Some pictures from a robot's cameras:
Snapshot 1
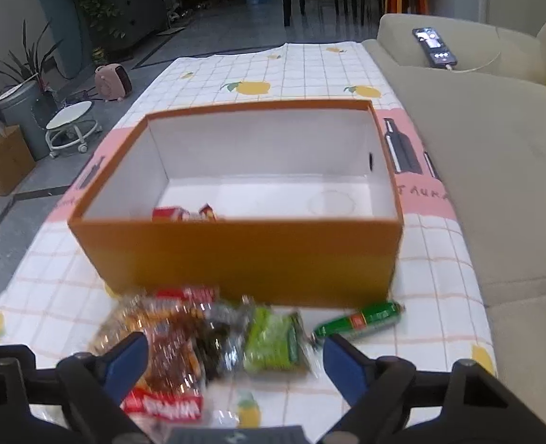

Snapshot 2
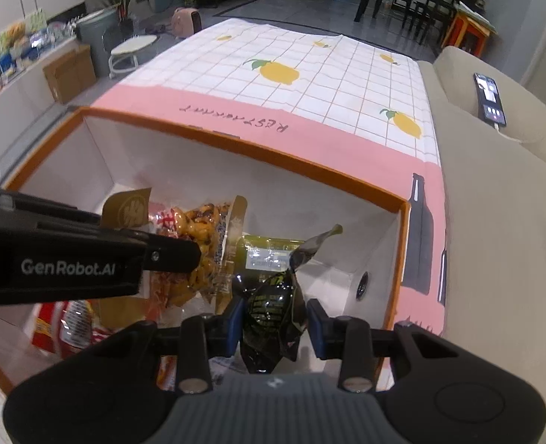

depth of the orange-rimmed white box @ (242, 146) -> ~18cm
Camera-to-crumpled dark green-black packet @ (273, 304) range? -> ~13cm
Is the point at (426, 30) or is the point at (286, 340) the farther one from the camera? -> The point at (426, 30)
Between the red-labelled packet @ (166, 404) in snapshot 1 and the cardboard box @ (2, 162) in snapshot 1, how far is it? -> ~167cm
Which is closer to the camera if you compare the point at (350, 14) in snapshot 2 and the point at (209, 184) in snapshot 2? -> The point at (209, 184) in snapshot 2
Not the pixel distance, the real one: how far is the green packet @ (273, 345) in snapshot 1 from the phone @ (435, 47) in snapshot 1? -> ~93cm
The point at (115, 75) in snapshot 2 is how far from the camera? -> ~123cm
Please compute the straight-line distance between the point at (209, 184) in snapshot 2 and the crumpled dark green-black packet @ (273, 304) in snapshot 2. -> ~13cm
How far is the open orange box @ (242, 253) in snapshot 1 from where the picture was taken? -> ~29cm
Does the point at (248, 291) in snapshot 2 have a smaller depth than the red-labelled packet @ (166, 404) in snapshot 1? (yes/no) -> Yes
